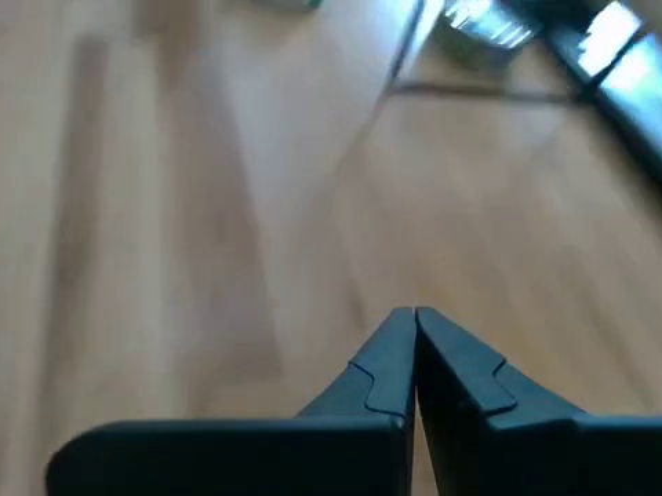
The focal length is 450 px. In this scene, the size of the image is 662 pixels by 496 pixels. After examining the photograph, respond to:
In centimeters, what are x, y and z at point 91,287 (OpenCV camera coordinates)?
(-9.8, 1.6, 19.4)

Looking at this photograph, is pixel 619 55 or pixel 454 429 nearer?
pixel 454 429

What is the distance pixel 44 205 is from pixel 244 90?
13.5cm

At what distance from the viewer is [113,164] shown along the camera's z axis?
0.765 feet

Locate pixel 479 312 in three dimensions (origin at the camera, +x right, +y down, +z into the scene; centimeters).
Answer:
(7.9, 3.4, 23.2)

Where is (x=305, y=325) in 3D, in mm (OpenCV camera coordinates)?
(-11, 35, 205)

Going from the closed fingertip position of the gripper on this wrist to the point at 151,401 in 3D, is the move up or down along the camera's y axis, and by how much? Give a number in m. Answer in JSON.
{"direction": "down", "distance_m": 0.038}

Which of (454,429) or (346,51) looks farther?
(346,51)

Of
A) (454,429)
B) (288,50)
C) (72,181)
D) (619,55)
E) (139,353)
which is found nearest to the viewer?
(454,429)

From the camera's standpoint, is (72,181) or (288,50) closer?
(72,181)

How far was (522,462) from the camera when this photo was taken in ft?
0.148

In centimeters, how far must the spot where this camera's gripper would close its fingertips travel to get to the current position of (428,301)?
12.5

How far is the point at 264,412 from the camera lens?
0.588 feet

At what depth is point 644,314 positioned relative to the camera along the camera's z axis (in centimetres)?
25.9

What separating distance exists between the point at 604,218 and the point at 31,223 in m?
0.343

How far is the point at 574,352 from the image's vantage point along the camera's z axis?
0.758 ft

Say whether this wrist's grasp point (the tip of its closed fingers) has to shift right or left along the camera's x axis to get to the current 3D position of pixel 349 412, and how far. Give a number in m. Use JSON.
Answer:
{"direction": "left", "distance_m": 0.019}

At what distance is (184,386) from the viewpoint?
7.04 inches

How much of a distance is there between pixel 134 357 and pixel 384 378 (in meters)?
0.142

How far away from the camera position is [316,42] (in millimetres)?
345

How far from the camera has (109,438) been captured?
37 millimetres

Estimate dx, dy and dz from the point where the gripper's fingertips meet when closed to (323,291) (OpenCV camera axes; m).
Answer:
(-0.025, 0.002, 0.110)

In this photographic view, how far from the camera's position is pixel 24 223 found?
20.4cm

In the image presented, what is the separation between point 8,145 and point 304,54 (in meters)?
0.193

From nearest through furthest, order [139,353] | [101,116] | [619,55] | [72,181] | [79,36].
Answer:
[139,353] → [72,181] → [101,116] → [79,36] → [619,55]

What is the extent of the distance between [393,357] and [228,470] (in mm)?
44

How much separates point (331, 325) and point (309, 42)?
235 millimetres
